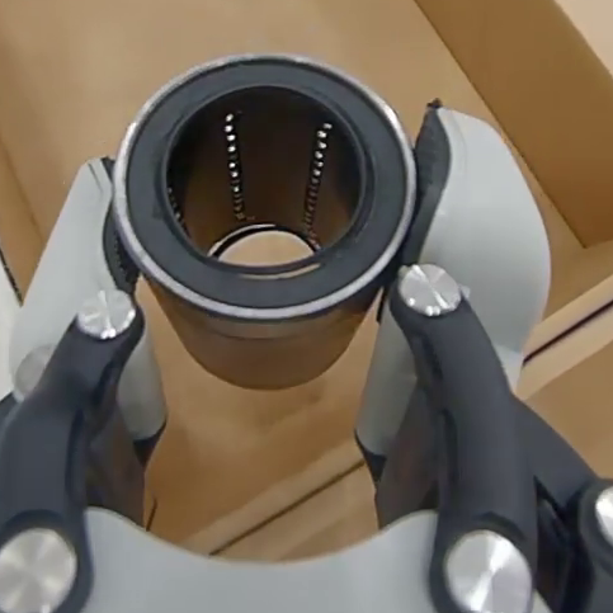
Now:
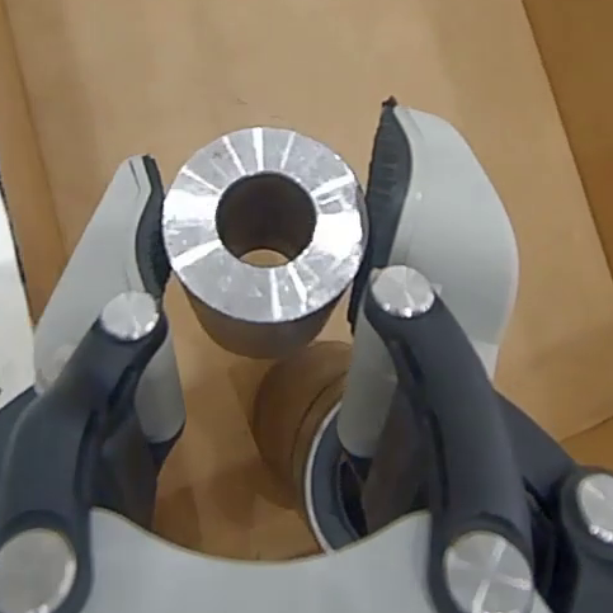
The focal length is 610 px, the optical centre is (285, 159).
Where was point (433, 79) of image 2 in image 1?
[317, 32]
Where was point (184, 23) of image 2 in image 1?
[103, 31]
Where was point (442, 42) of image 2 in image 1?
[320, 1]
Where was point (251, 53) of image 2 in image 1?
[162, 42]
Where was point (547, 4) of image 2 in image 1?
out of view
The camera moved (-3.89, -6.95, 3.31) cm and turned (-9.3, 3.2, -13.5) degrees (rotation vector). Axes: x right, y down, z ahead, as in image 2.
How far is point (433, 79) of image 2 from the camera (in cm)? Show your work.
Match in image 1: (317, 32)
Lens distortion: small
Corrected for the turn = (317, 32) rotated by (9.3, -3.2, 13.5) degrees = (326, -67)
Parallax in y = -67 - 79 = -146 px
Pixels from centre = -67 - 159 = -226 px
Depth = (focal length * move down - pixels from centre * move ahead) / parallax = (610 * (-6.95) - (-226) * 3.31) / (-146) = (-4239.5 - (-748.06)) / (-146) = -3491.44 / (-146) = 23.9 cm
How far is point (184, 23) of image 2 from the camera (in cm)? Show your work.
Match in image 1: (103, 31)
Lens distortion: small
Corrected for the turn = (103, 31) rotated by (9.3, -3.2, 13.5) degrees = (104, -127)
Parallax in y = -127 - 23 = -150 px
Pixels from centre = -127 - 159 = -286 px
Depth = (focal length * move down - pixels from centre * move ahead) / parallax = (610 * (-6.95) - (-286) * 3.31) / (-150) = (-4239.5 - (-946.66)) / (-150) = -3292.84 / (-150) = 22.0 cm
